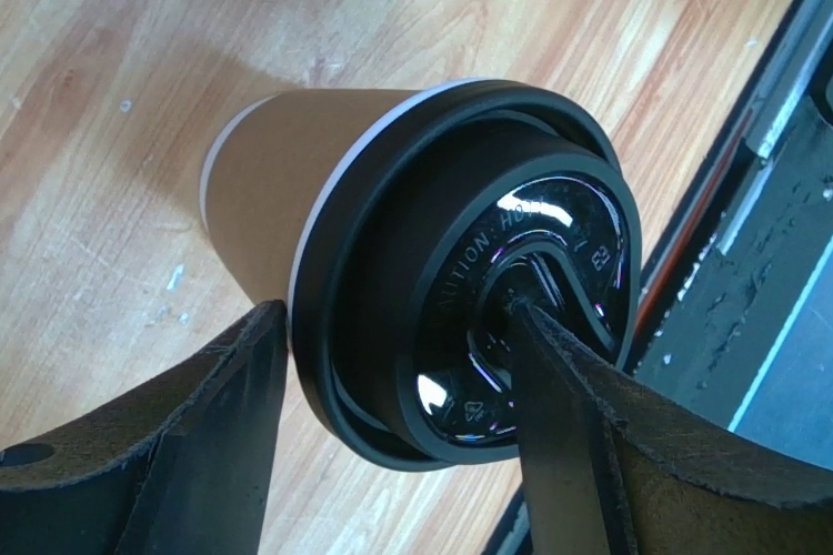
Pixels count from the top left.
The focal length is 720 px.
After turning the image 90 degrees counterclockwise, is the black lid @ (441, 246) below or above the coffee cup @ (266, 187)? above
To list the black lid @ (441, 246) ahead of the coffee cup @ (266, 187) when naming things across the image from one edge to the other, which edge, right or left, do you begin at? right
